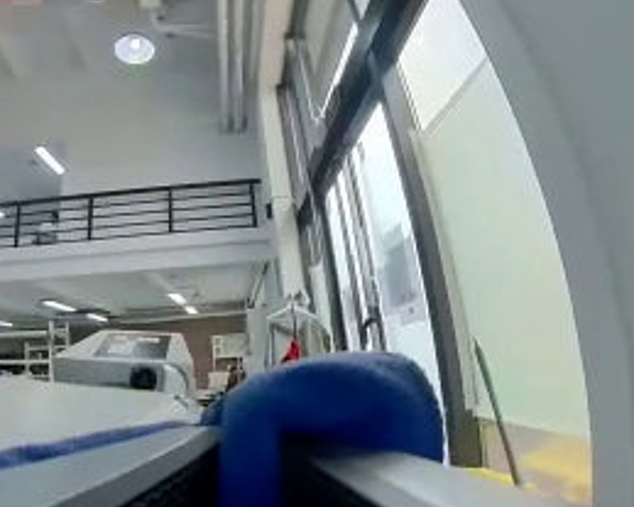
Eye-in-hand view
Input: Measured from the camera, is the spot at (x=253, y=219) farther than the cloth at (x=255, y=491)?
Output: yes
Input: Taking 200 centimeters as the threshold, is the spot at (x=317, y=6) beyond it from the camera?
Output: yes
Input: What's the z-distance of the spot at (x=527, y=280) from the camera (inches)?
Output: 41.7
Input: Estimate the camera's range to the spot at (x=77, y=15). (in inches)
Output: 129.0
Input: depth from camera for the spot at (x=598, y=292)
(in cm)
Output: 52.9
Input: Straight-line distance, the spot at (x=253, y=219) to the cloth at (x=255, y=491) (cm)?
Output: 479.1
